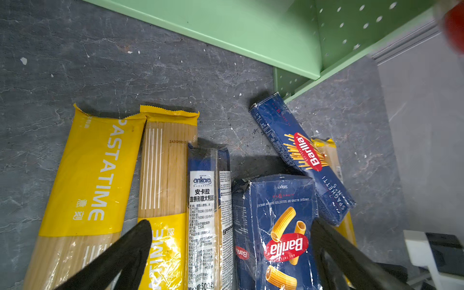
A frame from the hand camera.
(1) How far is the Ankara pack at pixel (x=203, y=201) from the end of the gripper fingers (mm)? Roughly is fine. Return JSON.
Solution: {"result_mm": 154}
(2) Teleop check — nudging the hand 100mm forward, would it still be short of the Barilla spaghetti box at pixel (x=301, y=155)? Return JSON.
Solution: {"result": true}
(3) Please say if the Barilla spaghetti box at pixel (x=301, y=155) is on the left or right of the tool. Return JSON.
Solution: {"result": "right"}
